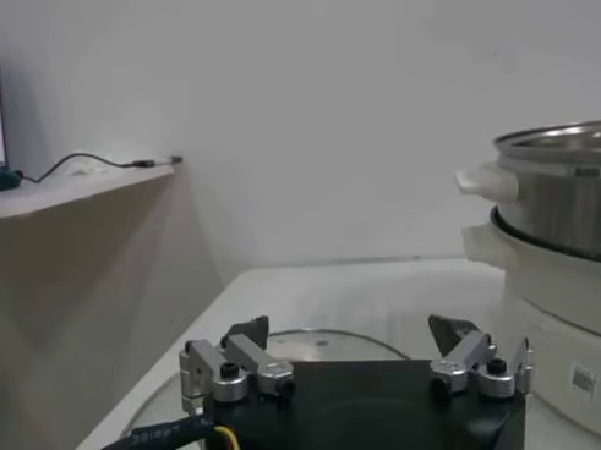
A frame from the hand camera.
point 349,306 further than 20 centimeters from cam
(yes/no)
yes
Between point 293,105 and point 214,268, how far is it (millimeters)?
around 337 millimeters
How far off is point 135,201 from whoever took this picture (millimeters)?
around 781 millimeters
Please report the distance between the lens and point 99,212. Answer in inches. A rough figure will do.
around 32 inches
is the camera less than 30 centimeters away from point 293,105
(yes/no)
no
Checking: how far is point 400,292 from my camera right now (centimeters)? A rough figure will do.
around 57 centimeters
